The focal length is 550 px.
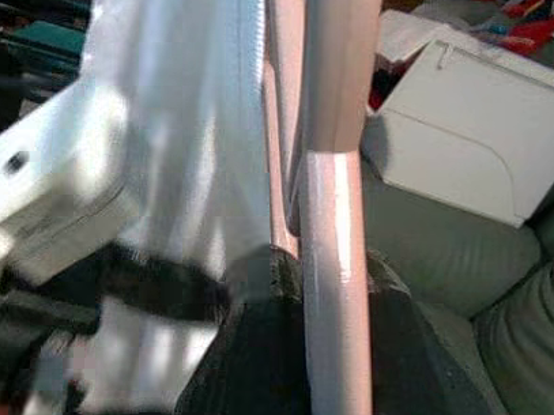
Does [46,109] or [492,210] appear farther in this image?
[492,210]

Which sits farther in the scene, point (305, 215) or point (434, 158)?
point (434, 158)

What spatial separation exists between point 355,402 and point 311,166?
0.025m

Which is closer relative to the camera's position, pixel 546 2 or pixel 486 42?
pixel 486 42

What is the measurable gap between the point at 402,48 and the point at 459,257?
0.377 metres

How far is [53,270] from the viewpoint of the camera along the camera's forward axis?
0.495 feet

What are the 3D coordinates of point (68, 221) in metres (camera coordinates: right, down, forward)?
(-0.053, 0.004, 0.138)

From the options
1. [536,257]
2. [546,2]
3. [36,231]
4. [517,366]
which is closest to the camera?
[36,231]

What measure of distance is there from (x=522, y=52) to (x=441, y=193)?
0.482 m

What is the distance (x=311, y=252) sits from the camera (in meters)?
0.058

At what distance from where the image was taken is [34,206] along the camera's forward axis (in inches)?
5.19

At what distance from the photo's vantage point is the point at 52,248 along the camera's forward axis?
0.144 metres

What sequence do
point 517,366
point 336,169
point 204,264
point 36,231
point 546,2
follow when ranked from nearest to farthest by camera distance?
point 336,169
point 36,231
point 204,264
point 517,366
point 546,2

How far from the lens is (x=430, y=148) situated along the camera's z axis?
991 mm

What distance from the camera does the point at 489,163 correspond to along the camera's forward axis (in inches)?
39.26

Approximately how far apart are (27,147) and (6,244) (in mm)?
25

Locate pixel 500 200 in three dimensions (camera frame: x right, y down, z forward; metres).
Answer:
(0.410, -0.012, 1.017)

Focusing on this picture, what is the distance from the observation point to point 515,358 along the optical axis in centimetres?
83.5

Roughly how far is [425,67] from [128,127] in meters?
0.873

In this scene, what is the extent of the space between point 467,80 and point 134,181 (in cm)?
91.6

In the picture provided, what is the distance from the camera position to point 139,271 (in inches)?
7.98

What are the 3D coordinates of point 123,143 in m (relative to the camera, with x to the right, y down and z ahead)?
(-0.040, -0.017, 0.143)

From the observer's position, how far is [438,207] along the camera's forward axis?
39.47 inches
